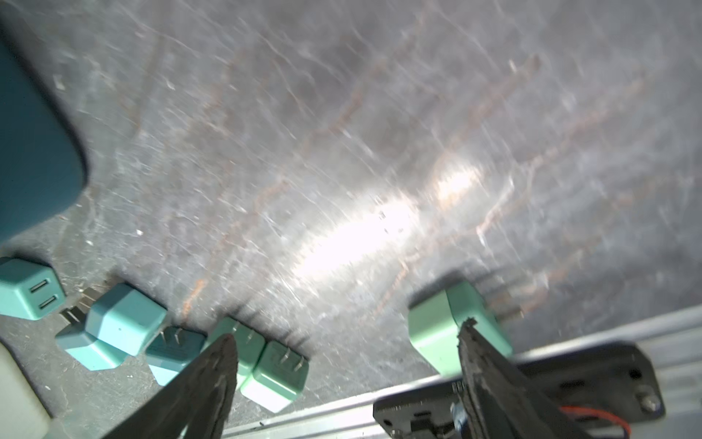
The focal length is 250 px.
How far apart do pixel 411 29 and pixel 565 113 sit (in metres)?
0.08

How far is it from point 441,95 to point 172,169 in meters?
0.16

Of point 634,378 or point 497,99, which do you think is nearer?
point 497,99

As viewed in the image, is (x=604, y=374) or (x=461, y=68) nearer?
(x=461, y=68)

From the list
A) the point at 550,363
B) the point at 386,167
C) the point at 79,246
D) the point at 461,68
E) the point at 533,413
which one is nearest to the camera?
the point at 533,413

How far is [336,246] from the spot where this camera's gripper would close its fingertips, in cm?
7.5

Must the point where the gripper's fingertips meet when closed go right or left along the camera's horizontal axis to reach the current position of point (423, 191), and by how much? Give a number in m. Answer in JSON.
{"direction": "right", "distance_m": 0.043}

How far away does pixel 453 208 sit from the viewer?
141 mm

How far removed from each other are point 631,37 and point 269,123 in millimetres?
165

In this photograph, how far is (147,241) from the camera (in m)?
0.19

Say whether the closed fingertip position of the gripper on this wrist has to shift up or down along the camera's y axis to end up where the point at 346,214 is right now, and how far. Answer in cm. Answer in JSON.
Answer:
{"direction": "up", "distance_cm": 5.1}

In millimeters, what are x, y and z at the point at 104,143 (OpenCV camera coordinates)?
(-154, -43, 156)

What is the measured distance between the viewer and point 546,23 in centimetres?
10.2

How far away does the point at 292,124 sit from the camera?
13.4 cm

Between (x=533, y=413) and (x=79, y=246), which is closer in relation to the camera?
(x=533, y=413)

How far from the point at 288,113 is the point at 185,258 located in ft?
0.44

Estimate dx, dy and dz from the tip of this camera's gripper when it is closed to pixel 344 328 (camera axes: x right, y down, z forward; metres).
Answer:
(-0.002, 0.032, 0.098)

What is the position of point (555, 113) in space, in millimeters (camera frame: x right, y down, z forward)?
(98, -44, 115)

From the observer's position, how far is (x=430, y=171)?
134mm

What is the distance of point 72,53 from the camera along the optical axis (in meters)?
0.14

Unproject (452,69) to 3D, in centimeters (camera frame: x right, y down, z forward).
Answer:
(4.9, -6.3, 11.3)

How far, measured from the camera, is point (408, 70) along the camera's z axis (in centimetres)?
11.6

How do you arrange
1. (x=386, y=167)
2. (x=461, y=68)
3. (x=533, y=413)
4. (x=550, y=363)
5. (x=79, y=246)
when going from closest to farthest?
1. (x=533, y=413)
2. (x=461, y=68)
3. (x=386, y=167)
4. (x=550, y=363)
5. (x=79, y=246)

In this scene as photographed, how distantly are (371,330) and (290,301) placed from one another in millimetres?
66

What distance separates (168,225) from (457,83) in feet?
0.66

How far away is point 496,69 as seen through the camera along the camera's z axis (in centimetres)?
11.1

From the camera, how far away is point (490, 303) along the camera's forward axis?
0.16 meters
